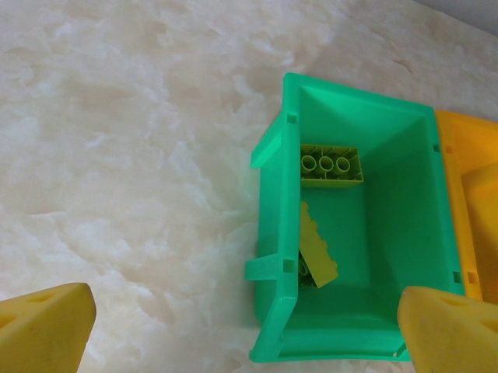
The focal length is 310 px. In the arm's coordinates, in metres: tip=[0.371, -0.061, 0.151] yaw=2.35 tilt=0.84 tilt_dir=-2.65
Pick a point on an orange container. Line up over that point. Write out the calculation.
Orange container: at (469, 137)
Where the gripper would land: (188, 299)
Error right in the picture ≈ 0.210 m
Error up in the picture ≈ 0.126 m
Picture right, in the arm's axes = (cos(yaw), sin(yaw)) = (cos(2.35), sin(2.35)) = (-0.703, 0.711)
Picture up, in the arm's axes = (-sin(yaw), cos(yaw)) = (-0.711, -0.703)
Move = error right · picture right + error up · picture up = 0.210 · (-0.703, 0.711) + 0.126 · (-0.711, -0.703) = (-0.237, 0.061) m
Goal = tip + move = (0.371, -0.061) + (-0.237, 0.061) = (0.134, 0.000) m
Distance to move = √((-0.237)² + 0.061²) = 0.245 m
Lined up before moving (within 0.02 m)? 0.245 ≥ 0.02, so no
